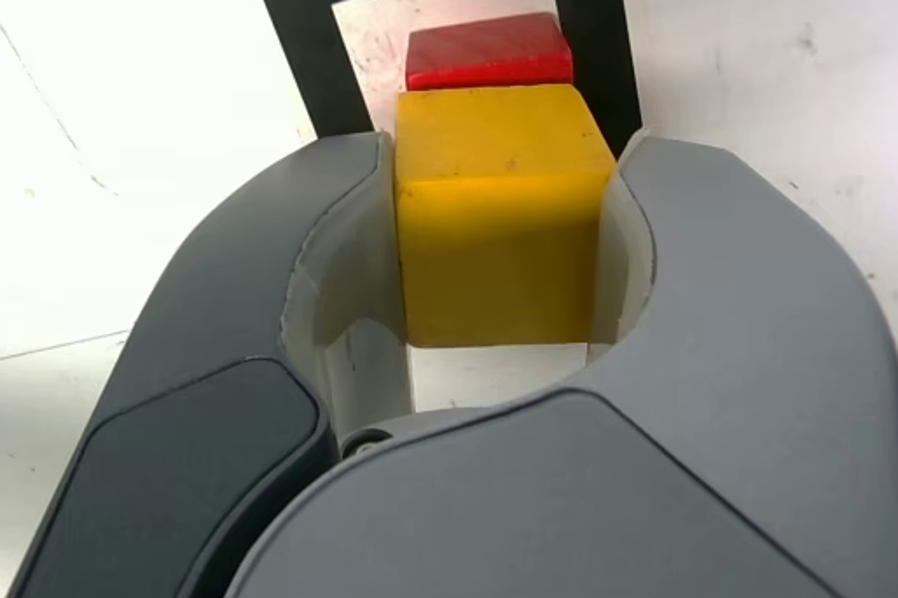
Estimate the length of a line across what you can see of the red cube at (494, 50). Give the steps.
Real size: about 3.9 cm
Edges: (408, 55), (568, 47)
Size in the image = sqrt((568 - 408)^2 + (55 - 47)^2) = 160 px
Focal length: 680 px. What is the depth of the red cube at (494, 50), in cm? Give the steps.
Distance from the camera = focal length * real size / size in the image = 680 * 3.9 / 160 = 16.6 cm
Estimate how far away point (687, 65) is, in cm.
19.9
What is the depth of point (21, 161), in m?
0.23
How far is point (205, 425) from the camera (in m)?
0.07
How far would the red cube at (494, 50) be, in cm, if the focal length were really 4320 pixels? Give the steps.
Distance from the camera = focal length * real size / size in the image = 4320 * 3.9 / 160 = 105.3 cm
